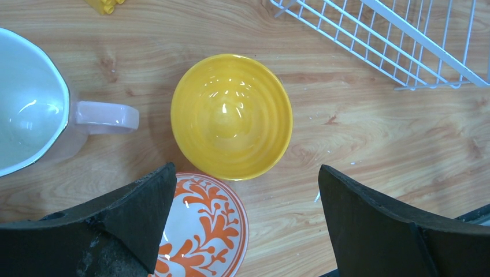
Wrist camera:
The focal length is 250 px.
**Question:** How far in front of the tool tip does the pinkish cup located at [35, 110] sit along the approach axis, ignoring sideways offset?
**Answer:** approx. 77 mm

**Question:** I'm aiming for the pinkish cup located at [35, 110]: left or right from here?
**Answer:** left

